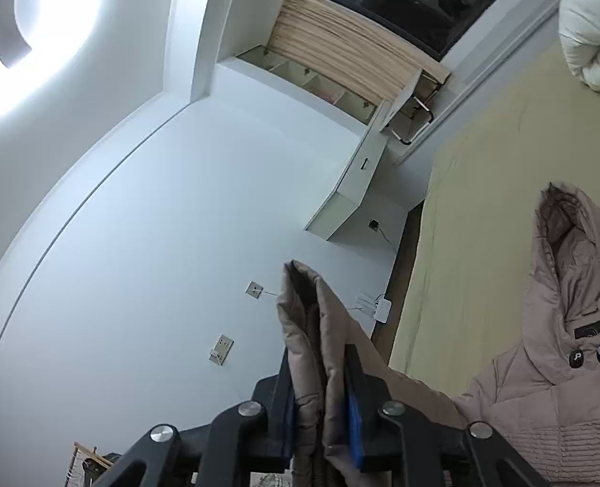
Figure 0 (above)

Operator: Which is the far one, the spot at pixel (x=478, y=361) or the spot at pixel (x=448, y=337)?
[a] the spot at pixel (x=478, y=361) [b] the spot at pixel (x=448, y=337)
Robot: b
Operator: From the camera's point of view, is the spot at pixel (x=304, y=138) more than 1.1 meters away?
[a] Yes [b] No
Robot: a
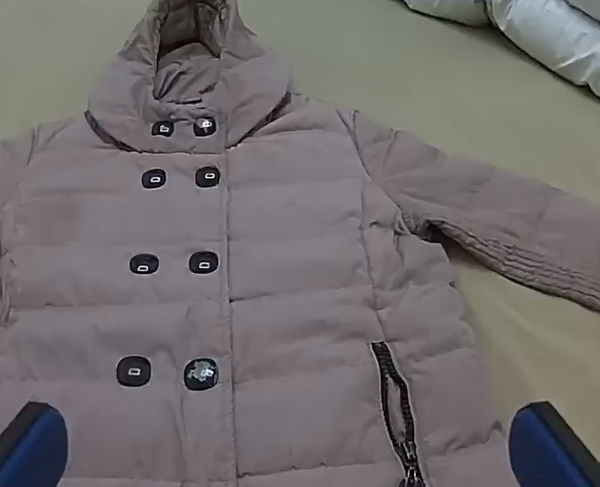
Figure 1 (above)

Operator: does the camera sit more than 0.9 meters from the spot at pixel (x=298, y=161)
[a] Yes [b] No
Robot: b
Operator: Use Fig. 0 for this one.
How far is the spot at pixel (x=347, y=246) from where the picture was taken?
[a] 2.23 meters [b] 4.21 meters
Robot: a
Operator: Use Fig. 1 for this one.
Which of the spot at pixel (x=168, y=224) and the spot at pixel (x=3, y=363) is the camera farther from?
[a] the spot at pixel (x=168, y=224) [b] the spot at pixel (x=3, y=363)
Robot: a
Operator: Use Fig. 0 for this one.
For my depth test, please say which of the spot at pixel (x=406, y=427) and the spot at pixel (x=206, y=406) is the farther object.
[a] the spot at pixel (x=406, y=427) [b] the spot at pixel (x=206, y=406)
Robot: b
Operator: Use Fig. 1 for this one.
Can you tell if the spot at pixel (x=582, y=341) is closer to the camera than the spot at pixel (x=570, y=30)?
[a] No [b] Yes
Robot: b
